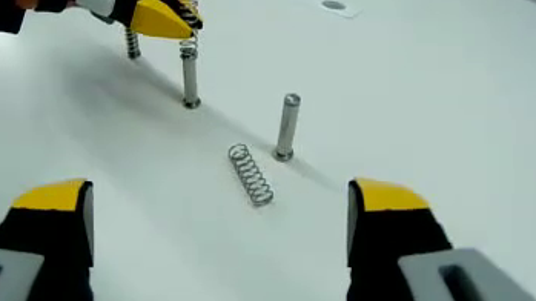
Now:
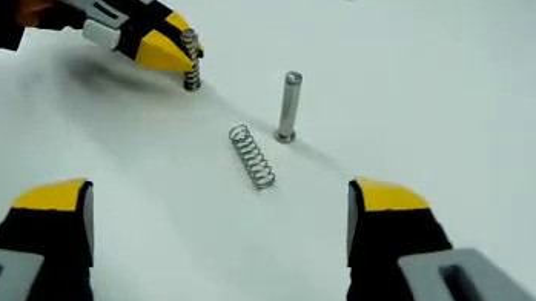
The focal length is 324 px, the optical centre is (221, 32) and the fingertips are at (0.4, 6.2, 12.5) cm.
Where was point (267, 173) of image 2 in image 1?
[265, 190]
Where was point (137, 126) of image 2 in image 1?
[137, 140]
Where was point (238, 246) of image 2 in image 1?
[236, 260]
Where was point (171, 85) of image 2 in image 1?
[171, 102]
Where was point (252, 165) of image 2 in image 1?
[251, 182]
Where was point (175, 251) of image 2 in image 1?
[173, 263]
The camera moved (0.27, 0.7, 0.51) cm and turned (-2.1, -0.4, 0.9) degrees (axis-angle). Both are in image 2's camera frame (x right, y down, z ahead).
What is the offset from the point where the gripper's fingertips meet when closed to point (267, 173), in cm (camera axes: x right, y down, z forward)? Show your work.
Same point in image 1: (265, 190)
Lens distortion: too large to triangulate
Estimated depth ~ 19.5 cm
Right of the camera ~ 3.0 cm
Down from the camera ~ 9.1 cm
Offset = (right, down, depth) - fingertips = (3.0, 9.1, 19.5) - (0.4, 6.2, 12.5) = (2.6, 2.9, 7.0) cm
Is that point where the fingertips would close? no
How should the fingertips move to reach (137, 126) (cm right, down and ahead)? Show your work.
Same point in image 1: (137, 140)
Lens distortion: small
Without the rotation = (137, 140) rotated by (2.1, 0.4, -0.9) degrees = (142, 128)
Shift in x = 142 - 137 = 5 px, too small to triangulate
Estimated depth ~ 24.7 cm
Right of the camera ~ -6.8 cm
Down from the camera ~ 7.6 cm
Offset = (right, down, depth) - fingertips = (-6.8, 7.6, 24.7) - (0.4, 6.2, 12.5) = (-7.2, 1.4, 12.2) cm
Is that point where the fingertips would close? no
